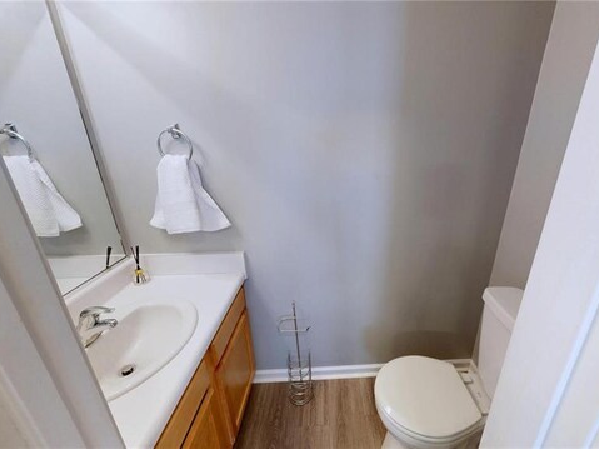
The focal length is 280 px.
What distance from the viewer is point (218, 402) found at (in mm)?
1172

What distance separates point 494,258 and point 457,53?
1.02 metres

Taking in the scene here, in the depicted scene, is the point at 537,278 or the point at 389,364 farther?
the point at 389,364

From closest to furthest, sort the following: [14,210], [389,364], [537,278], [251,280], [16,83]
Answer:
[14,210] < [537,278] < [16,83] < [389,364] < [251,280]

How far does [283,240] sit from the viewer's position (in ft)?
4.79

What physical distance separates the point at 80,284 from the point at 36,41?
0.90m

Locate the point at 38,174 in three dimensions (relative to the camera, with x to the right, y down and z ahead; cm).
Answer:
(-90, -17, 113)

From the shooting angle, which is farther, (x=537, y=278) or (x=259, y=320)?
(x=259, y=320)

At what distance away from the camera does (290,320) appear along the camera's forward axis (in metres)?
1.61

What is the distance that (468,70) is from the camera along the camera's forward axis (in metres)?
1.13

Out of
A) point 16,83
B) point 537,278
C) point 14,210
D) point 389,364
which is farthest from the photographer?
point 389,364

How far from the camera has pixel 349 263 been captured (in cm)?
146

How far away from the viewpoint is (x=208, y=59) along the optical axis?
122 cm

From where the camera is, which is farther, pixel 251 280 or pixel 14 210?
pixel 251 280

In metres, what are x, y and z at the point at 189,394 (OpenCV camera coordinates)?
(-0.33, 0.52, 0.93)

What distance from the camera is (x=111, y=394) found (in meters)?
0.84

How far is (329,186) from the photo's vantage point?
1.34m

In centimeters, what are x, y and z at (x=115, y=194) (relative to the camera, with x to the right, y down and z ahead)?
(-83, -14, 144)

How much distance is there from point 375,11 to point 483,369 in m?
1.59

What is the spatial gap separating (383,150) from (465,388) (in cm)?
110

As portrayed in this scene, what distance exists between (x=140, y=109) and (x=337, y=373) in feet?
5.64

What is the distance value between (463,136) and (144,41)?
141 centimetres

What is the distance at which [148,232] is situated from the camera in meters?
1.50
